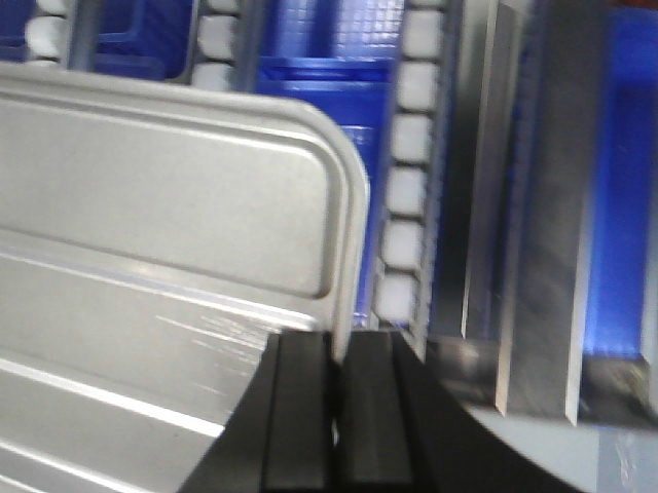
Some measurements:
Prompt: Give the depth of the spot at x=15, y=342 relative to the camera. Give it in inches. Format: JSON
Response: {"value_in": 6.5}

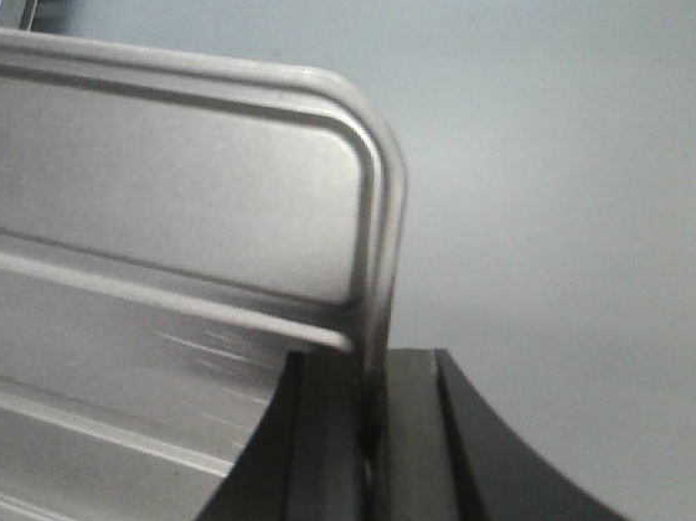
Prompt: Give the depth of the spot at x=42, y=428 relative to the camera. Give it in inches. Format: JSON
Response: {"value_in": 6.3}

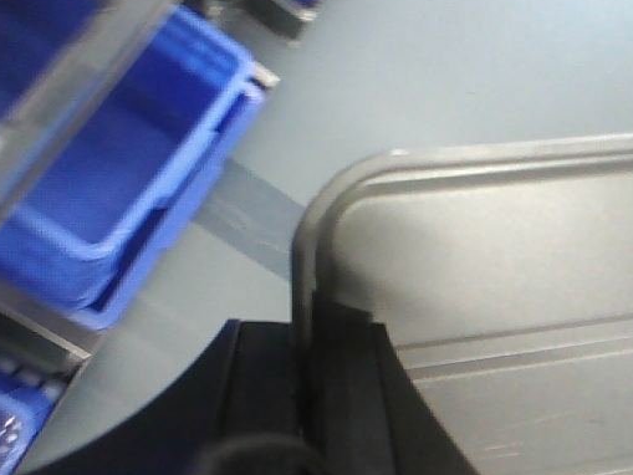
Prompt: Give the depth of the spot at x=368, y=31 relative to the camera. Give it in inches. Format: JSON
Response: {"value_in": 42.9}

